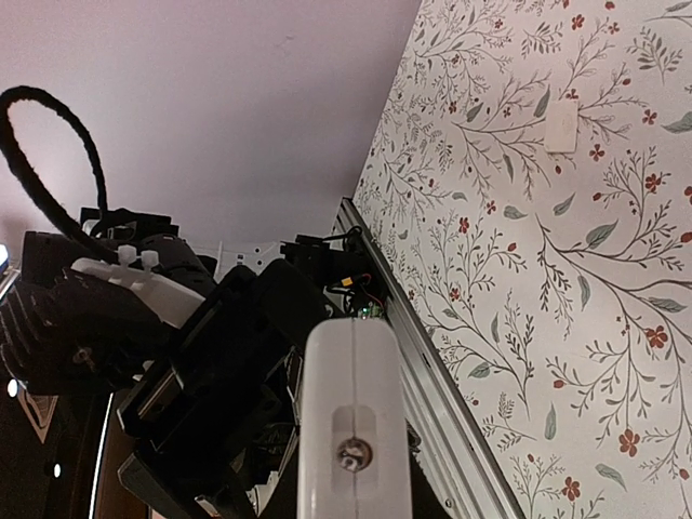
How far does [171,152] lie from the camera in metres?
0.665

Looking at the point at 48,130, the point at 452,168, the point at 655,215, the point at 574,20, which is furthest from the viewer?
the point at 48,130

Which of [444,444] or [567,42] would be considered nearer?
[567,42]

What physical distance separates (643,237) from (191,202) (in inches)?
30.33

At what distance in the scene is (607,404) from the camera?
7.97 inches

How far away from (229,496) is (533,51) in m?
0.441

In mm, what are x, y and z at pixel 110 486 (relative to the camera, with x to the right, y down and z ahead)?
(-2659, 2562, 2997)

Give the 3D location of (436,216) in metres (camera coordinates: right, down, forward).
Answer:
(0.110, -0.051, 0.452)

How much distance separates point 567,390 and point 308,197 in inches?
25.27

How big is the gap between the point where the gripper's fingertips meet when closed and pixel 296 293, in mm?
65

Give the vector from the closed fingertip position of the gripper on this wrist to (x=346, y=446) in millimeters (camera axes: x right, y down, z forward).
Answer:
(-1, -23, -39)

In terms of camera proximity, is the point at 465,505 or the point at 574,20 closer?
the point at 574,20

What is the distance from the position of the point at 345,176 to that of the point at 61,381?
71.2cm

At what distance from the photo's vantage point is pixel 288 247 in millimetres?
553

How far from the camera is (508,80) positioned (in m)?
0.340

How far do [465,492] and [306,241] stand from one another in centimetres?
41.9

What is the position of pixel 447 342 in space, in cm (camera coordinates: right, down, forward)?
(11.1, 9.5, 39.6)

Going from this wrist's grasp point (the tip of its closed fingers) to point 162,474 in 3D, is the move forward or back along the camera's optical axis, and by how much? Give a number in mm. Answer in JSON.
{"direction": "forward", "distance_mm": 36}

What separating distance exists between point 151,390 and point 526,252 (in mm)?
303

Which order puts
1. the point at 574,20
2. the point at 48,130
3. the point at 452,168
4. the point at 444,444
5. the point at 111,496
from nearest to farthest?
1. the point at 574,20
2. the point at 444,444
3. the point at 452,168
4. the point at 48,130
5. the point at 111,496

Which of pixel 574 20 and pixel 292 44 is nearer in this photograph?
pixel 574 20

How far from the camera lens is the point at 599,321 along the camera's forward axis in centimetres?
22.3

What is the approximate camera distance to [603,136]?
0.230 metres

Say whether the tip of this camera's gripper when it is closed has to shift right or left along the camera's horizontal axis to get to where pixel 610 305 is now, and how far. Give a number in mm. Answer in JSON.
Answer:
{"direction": "right", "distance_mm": 186}

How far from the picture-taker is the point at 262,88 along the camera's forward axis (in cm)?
62.9

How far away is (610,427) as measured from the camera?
0.194 meters

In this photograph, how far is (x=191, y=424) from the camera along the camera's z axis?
15.4 cm
